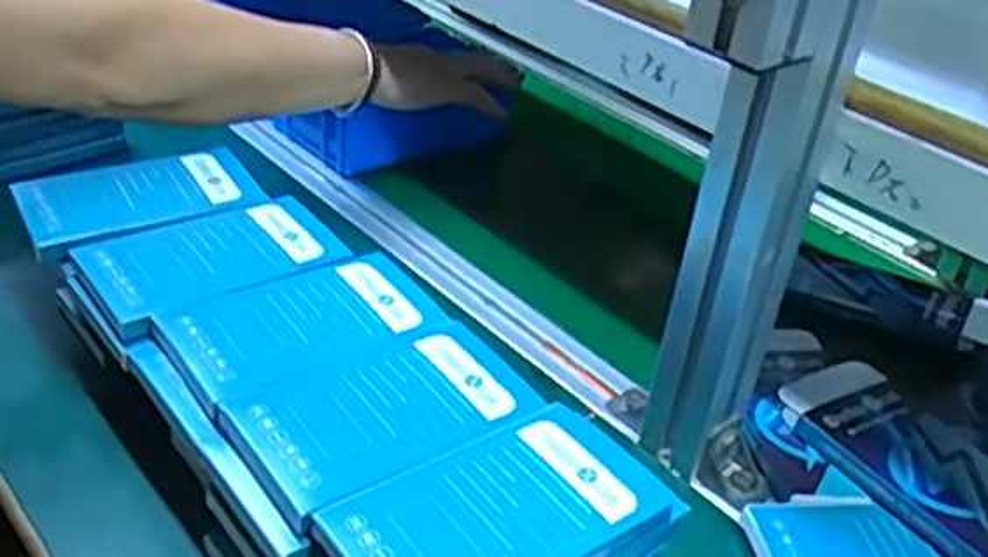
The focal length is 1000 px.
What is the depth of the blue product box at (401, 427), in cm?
46.7
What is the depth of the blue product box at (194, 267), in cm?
55.9
